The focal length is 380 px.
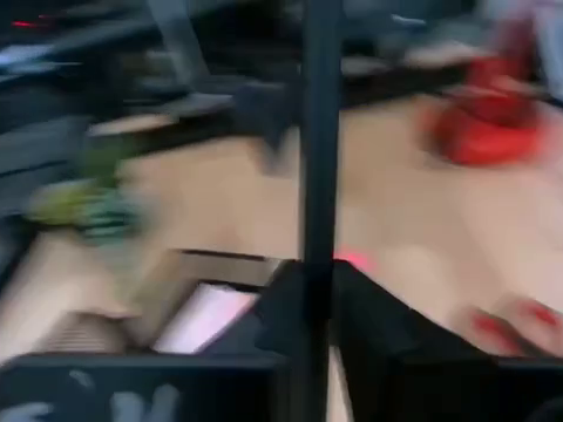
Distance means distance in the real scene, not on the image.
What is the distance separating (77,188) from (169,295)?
18.4 centimetres

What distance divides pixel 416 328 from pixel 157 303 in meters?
0.314

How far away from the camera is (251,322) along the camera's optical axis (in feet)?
0.223

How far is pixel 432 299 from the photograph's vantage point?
0.317 metres

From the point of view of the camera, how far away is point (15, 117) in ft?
10.246

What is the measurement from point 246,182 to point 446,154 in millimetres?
249

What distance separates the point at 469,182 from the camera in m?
0.417

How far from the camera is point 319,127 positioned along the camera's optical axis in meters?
0.086

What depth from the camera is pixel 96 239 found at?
0.429m

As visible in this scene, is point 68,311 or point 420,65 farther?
point 420,65

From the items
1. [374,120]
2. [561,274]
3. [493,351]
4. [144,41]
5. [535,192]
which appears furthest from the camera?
[144,41]

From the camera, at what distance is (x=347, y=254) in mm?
374

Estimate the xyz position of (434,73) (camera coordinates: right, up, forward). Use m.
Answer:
(0.237, 0.213, 0.590)

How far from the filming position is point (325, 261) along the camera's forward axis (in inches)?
3.55

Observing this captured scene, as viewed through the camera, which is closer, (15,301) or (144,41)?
(15,301)

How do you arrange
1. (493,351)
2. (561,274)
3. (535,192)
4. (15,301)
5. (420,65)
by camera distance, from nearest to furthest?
(493,351) → (561,274) → (535,192) → (15,301) → (420,65)

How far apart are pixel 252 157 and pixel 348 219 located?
20.1 centimetres

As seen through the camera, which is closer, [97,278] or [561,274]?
[561,274]

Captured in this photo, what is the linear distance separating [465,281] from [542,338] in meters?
0.068

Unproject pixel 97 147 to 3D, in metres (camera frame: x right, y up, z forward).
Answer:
(-0.212, 0.074, 0.435)

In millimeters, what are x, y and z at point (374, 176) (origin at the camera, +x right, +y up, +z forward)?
(112, 42, 461)

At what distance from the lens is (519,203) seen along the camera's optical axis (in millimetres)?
378

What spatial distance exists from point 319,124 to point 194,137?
0.573 m
